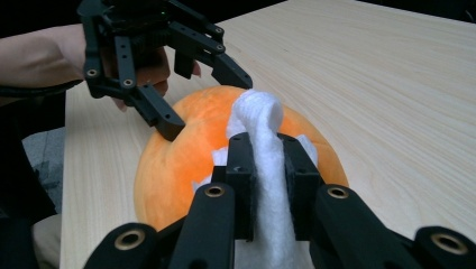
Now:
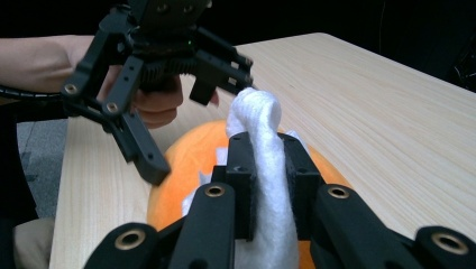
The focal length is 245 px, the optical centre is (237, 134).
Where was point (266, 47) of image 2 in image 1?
[257, 17]
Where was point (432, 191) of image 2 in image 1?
[445, 131]
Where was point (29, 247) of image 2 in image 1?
[48, 240]
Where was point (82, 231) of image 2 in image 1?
[88, 216]
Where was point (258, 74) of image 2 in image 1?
[249, 43]
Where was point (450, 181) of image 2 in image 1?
[464, 118]
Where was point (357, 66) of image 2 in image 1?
[354, 20]
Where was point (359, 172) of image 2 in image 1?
[364, 123]
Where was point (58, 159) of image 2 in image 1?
hidden
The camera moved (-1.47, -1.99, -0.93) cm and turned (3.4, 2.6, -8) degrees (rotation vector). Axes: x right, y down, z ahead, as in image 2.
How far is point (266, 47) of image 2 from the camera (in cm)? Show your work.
Same point in image 1: (257, 17)
Lens distortion: small
With the camera's turn undone = (257, 17) rotated by (-3.4, -2.6, 8) degrees = (260, 38)
Parallax in y = 38 - 47 = -9 px, too small to triangulate
Depth by eye ~ 57.2 cm
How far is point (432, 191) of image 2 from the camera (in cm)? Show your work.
Same point in image 1: (445, 131)
Lens distortion: small
With the camera's turn undone = (445, 131) rotated by (-3.4, -2.6, 8) degrees = (425, 173)
Parallax in y = 173 - 191 = -18 px
Pixels from centre = 173 - 134 = 39 px
Depth = (focal length * move down - pixels from centre * move ahead) / parallax = (245 * (-1.99) - 39 * (-0.93)) / (-18) = (-487.55 - (-36.27)) / (-18) = -451.28 / (-18) = 25.1 cm
